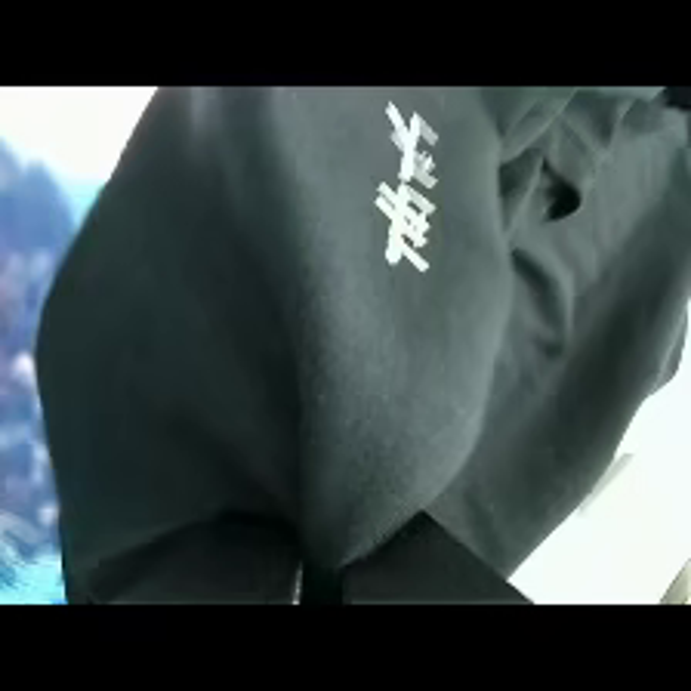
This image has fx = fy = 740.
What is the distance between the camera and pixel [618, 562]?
Around 22.0 in.

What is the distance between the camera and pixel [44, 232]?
Around 7.2 in.

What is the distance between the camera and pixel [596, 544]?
Around 20.7 in.

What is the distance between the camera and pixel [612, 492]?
Around 20.9 in.

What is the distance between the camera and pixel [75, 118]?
Around 7.3 in.

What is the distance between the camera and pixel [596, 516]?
Around 20.5 in.

